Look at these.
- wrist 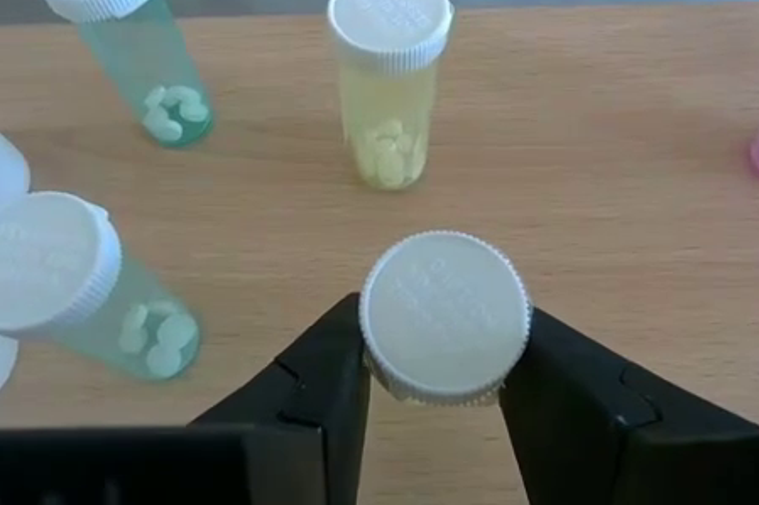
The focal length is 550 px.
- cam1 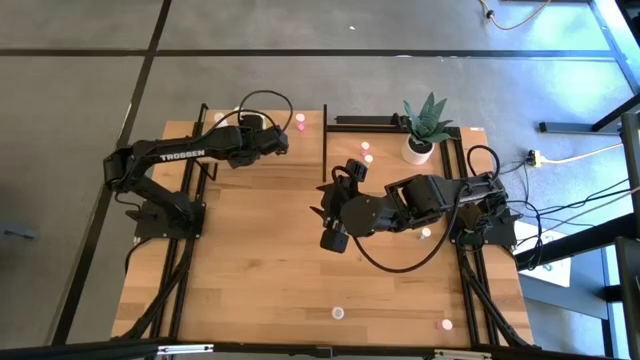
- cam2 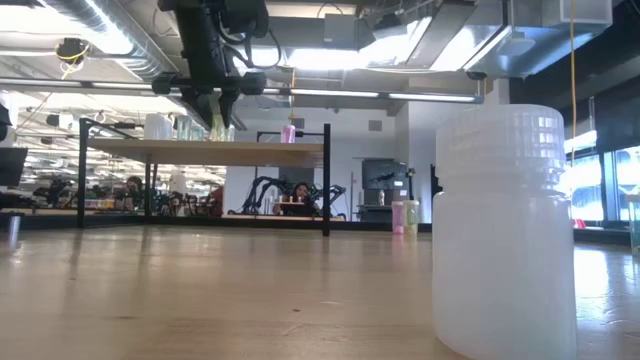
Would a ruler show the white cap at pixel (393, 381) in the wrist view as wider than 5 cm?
no
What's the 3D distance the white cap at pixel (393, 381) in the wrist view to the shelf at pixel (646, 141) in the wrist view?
13.1 cm
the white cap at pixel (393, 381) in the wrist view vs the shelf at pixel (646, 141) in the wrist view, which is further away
the shelf
